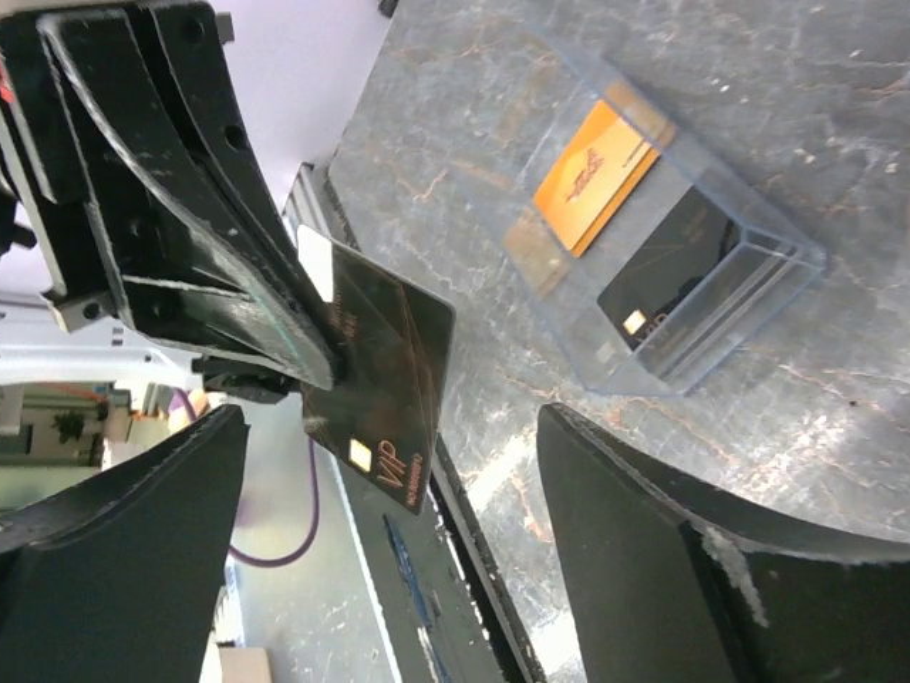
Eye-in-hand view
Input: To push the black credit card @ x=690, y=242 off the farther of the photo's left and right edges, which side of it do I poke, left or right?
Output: right
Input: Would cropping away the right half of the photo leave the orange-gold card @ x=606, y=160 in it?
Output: no
